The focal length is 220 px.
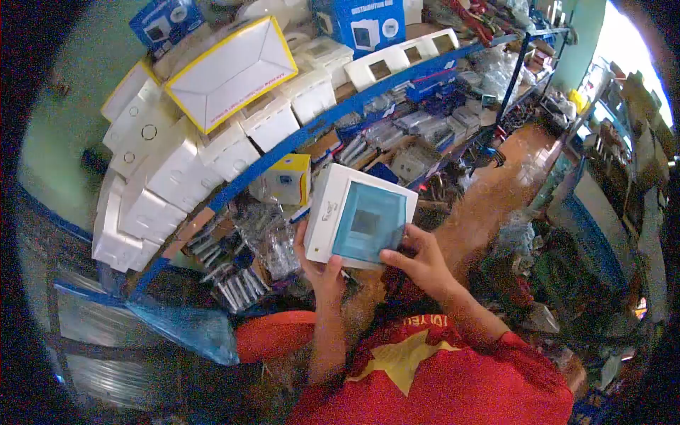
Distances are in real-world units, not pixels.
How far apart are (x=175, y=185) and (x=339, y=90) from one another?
1.053ft

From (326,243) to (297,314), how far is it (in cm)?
52.7

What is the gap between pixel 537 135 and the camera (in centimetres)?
147.2

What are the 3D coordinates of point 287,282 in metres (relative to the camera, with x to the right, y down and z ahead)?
(-0.227, 0.250, 0.731)

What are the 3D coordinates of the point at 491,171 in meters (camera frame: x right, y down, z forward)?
(1.118, -0.322, 1.448)

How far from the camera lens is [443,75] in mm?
812

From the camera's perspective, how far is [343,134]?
2.593 feet

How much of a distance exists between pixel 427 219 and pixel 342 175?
4.038ft

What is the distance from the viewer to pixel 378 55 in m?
0.314

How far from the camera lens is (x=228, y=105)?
0.725 feet

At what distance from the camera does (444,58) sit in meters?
0.797

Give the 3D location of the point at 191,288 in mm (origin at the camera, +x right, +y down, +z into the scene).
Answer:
(-612, 291, 634)

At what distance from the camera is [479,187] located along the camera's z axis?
4.761 ft

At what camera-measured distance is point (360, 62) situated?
12.09 inches

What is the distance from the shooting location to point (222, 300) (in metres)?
0.672
